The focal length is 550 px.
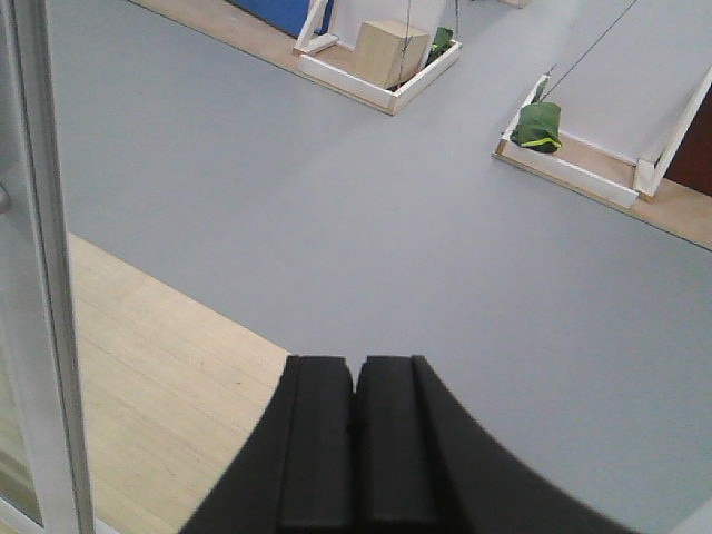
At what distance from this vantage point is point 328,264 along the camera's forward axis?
165.4cm

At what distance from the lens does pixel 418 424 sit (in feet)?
0.30

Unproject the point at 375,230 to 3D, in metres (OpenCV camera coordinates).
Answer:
(0.075, -0.058, 1.842)

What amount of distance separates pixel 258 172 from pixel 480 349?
968mm

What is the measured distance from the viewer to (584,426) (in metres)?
1.42

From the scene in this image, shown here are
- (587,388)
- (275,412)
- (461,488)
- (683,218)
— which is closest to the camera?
(461,488)

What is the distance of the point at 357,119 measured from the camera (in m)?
2.46

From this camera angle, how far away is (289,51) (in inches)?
111.09

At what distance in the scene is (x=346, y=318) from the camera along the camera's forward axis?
1.50 metres

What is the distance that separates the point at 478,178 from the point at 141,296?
1.47 meters

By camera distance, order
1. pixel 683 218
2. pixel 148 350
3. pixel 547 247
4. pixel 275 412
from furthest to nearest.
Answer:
pixel 683 218
pixel 547 247
pixel 148 350
pixel 275 412

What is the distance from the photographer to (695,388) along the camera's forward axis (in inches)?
64.27

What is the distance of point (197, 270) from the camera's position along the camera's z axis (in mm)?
1499

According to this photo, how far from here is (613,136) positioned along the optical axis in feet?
9.15

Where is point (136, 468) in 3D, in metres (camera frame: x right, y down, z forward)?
(-0.408, 0.417, 1.046)

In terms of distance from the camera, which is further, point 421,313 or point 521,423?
point 421,313

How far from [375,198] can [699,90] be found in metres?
1.66

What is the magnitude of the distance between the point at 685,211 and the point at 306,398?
2.89m

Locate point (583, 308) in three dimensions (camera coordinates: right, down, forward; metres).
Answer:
(0.749, 0.198, 1.797)

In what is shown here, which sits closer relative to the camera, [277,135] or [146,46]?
[277,135]

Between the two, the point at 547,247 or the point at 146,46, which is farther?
the point at 146,46

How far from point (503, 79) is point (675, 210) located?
52.06 inches

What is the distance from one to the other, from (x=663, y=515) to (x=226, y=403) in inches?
40.58
